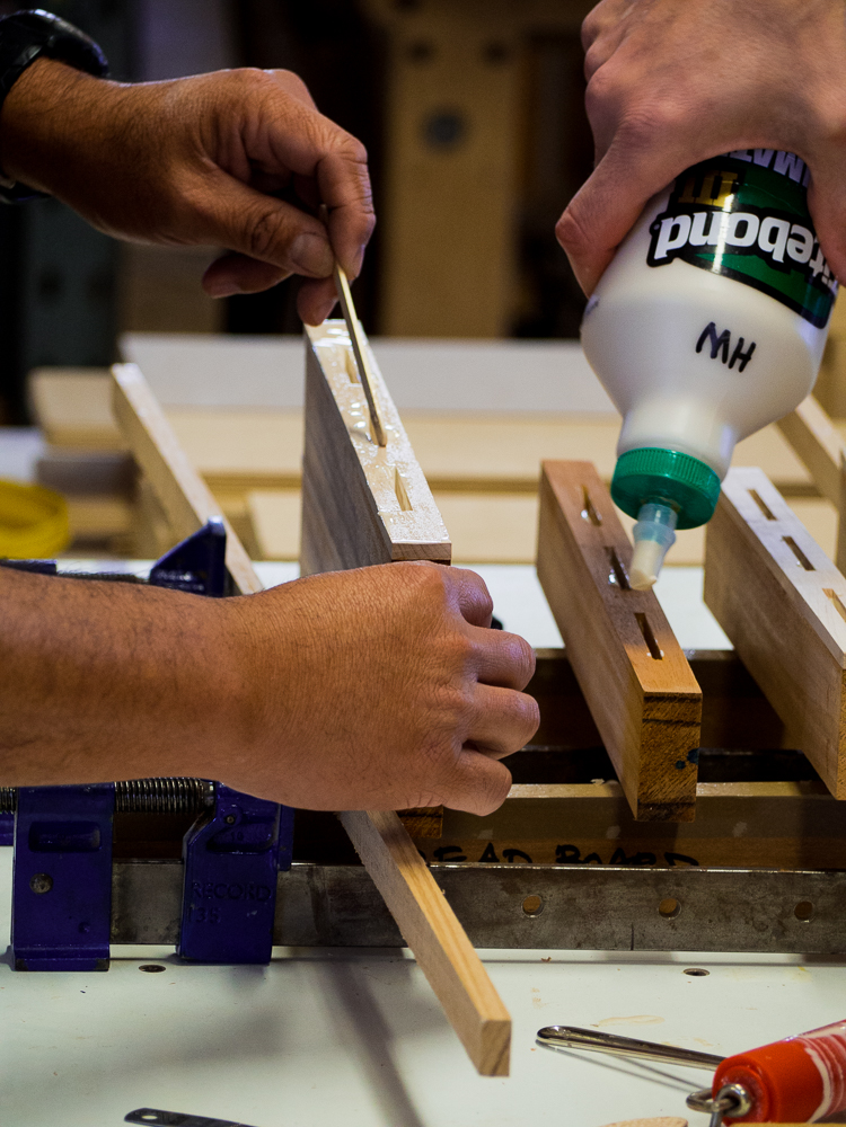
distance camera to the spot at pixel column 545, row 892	71.1 cm
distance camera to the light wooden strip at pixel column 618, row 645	72.0 cm
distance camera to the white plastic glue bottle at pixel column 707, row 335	68.8 cm
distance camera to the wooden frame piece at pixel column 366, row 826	69.2 cm
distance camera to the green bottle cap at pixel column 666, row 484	68.4 cm
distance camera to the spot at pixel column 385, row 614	64.2 cm
